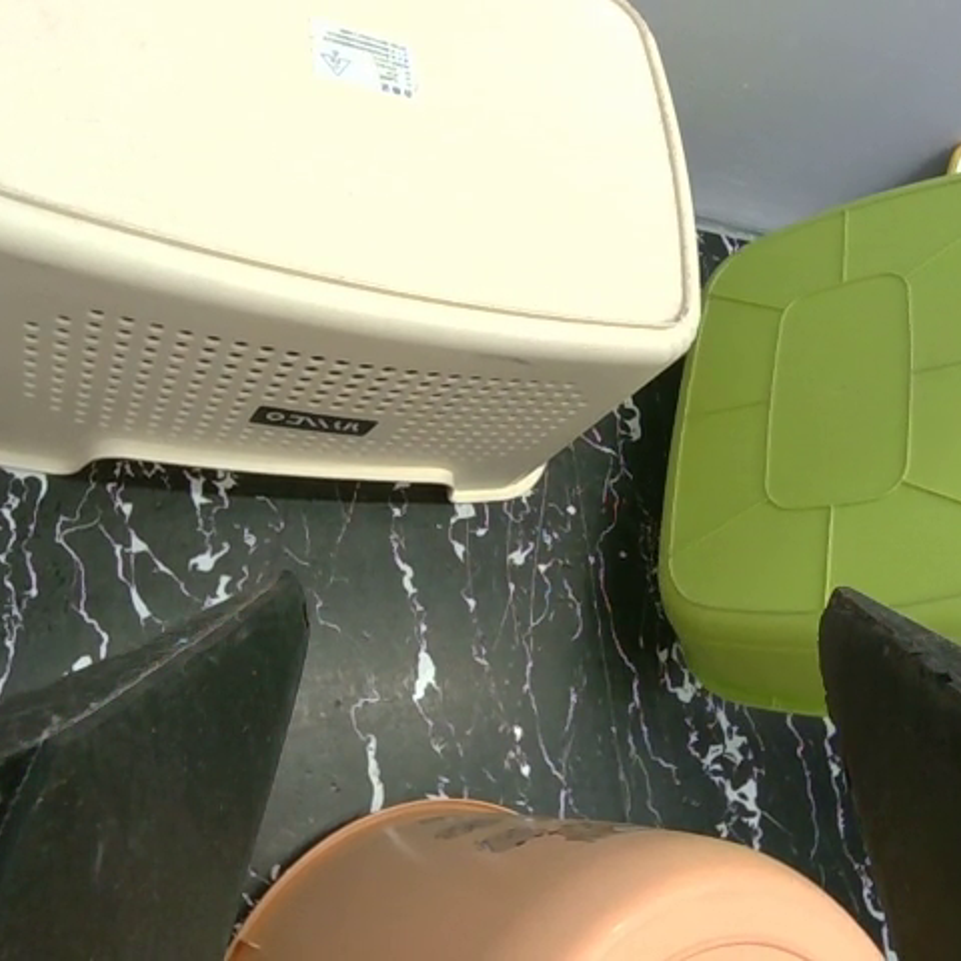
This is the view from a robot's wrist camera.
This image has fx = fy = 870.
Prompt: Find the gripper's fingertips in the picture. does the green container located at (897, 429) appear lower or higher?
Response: higher

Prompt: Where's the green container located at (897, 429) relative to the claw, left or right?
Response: right

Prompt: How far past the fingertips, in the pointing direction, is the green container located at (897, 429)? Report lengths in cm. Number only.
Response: 21.4

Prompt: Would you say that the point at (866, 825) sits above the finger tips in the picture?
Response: no

